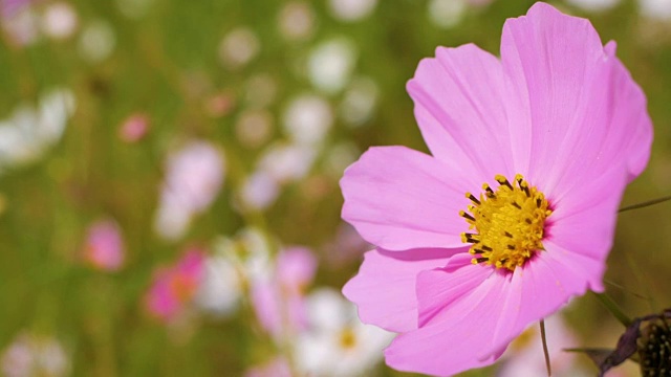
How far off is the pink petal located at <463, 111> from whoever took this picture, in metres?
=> approximately 0.258 m
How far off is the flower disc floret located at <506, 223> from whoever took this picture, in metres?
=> approximately 0.253 m
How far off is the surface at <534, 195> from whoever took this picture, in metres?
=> approximately 0.251 m
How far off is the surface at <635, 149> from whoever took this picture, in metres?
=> approximately 0.219 m
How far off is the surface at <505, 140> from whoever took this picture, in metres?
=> approximately 0.255 m
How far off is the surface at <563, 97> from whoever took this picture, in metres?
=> approximately 0.241 m
